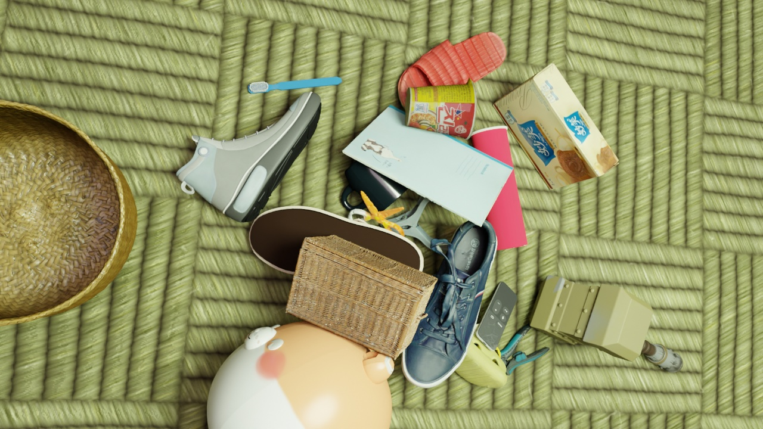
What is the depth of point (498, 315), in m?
0.97
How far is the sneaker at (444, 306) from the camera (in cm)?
86.8
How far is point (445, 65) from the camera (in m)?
0.99
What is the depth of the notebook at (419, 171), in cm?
92.7
